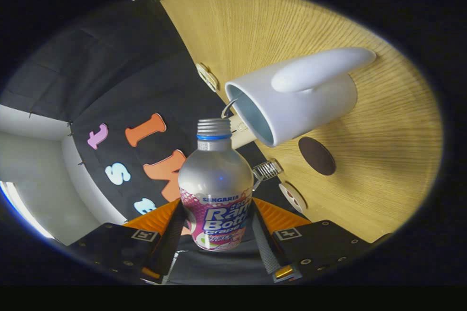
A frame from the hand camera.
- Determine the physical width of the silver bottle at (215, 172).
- about 5.5 centimetres
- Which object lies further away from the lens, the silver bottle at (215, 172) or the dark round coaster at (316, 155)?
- the dark round coaster
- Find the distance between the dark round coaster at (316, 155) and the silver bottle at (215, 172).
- about 16.2 centimetres
